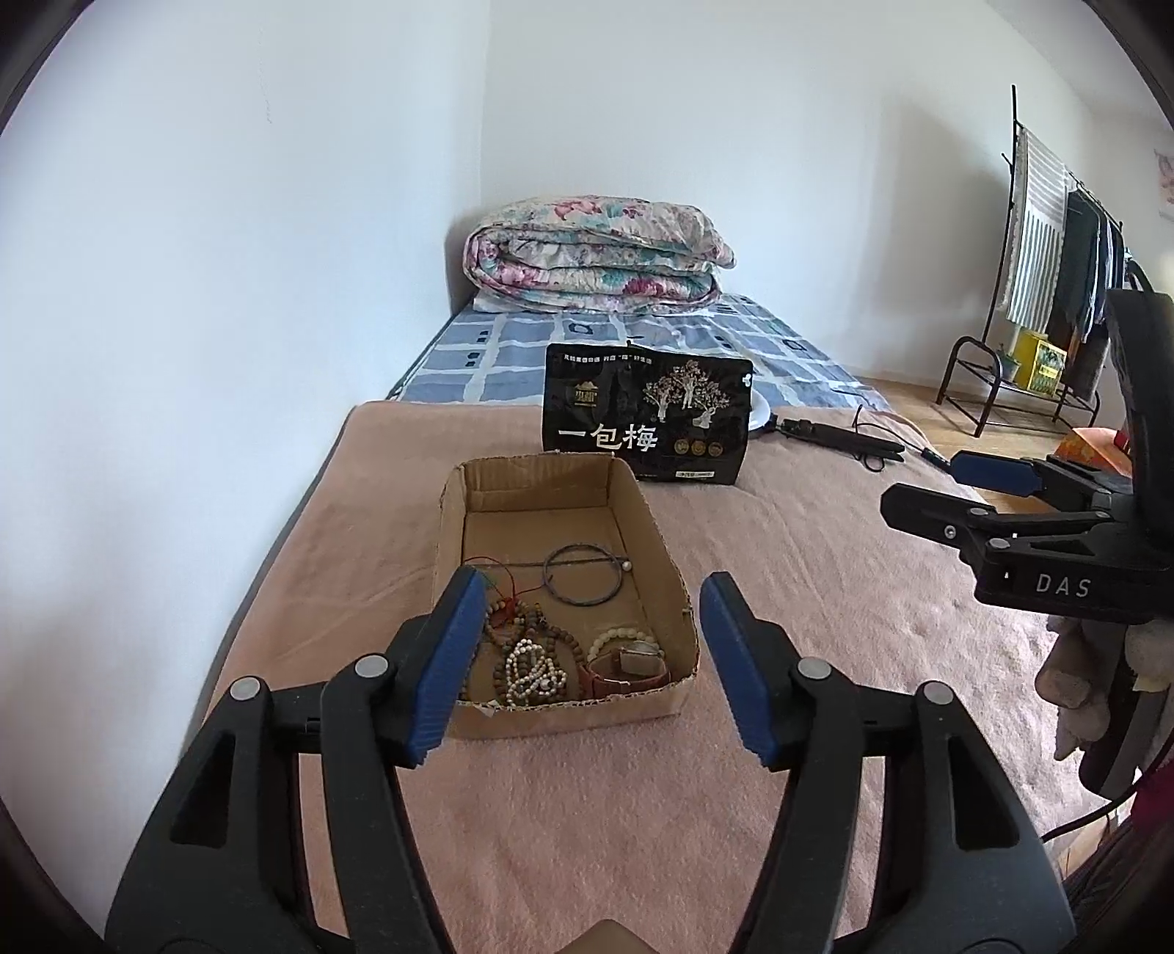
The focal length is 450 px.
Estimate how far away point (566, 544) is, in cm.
42.6
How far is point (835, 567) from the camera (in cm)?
41.1
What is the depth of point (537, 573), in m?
0.393
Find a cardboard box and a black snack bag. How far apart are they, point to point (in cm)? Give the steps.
Cardboard box: pixel (503, 508), depth ~ 45.8 cm
Black snack bag: pixel (670, 412), depth ~ 50.0 cm
Offset across the image ~ 20.6 cm
Depth offset = 50.0 - 45.8 = 4.2 cm
Distance = sqrt(offset across the image**2 + depth offset**2) = sqrt(20.6**2 + 4.2**2) = 21.0 cm
